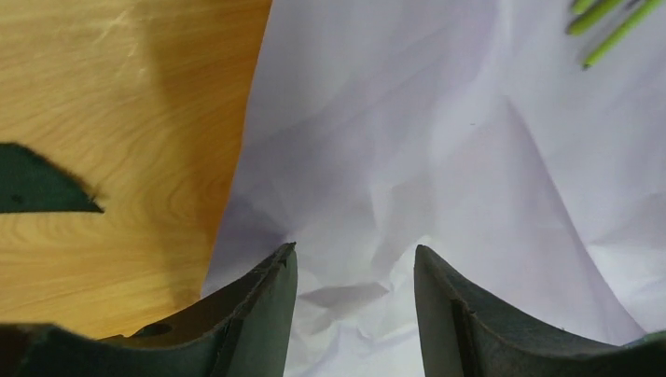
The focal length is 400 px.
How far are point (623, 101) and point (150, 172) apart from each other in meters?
0.23

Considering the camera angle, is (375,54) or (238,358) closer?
(238,358)

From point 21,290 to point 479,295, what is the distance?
173mm

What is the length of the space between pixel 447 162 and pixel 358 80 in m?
0.06

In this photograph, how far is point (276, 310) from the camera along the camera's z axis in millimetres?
108

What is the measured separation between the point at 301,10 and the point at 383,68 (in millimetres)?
38

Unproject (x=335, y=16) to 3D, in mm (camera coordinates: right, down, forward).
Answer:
(1, -62, 147)

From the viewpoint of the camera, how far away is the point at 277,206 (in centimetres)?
17.0

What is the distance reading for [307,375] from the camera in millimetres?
175

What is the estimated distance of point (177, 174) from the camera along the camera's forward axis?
0.16 metres

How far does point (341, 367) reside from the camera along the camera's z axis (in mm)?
184

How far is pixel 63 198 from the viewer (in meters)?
0.15

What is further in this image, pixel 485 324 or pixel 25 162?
pixel 25 162

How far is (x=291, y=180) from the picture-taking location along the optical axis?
16.7 centimetres

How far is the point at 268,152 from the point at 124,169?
2.06 inches

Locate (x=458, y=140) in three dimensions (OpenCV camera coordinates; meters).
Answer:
(0.059, -0.023, 0.187)

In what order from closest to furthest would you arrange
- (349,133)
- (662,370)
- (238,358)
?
(662,370) < (238,358) < (349,133)

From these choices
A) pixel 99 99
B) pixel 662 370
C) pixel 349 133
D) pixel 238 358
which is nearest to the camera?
pixel 662 370

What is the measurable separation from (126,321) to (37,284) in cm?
3.8

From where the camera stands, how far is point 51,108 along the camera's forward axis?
137 mm

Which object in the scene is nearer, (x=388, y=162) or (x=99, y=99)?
(x=99, y=99)

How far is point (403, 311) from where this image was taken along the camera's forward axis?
18.2cm

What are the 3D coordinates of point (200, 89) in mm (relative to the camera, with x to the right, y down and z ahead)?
(-47, -35, 147)
